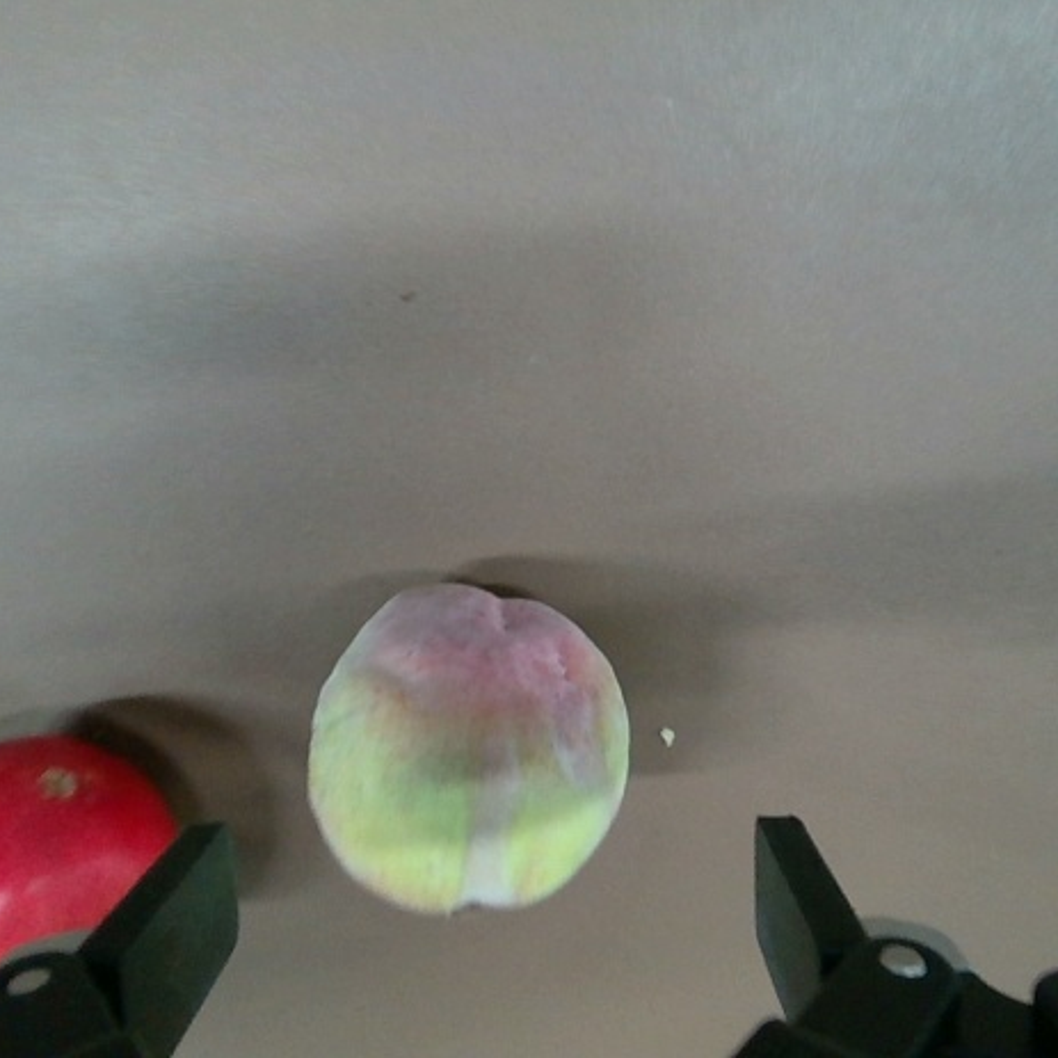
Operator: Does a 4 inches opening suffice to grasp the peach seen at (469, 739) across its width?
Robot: yes
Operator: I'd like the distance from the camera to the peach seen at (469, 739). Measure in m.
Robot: That's 0.187 metres.
